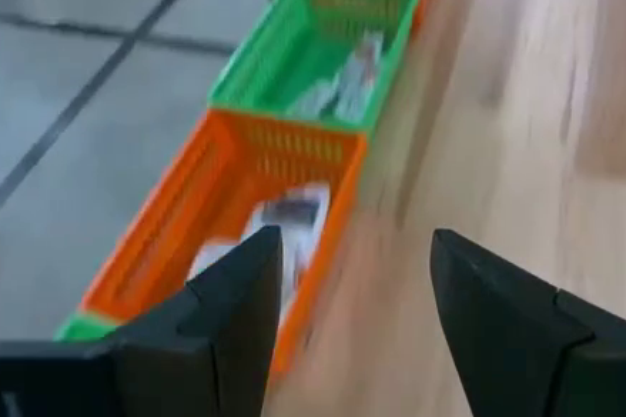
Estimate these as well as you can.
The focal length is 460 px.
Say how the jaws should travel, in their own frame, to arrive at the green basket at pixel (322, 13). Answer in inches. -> left 0.5, up 2.0, forward 12.6
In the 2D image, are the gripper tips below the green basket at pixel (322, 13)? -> Yep.
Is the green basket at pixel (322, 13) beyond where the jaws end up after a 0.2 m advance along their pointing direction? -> Yep.
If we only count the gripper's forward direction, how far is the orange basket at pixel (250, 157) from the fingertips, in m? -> 0.221
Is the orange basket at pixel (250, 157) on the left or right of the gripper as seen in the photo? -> left
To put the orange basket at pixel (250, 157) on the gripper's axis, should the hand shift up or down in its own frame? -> down
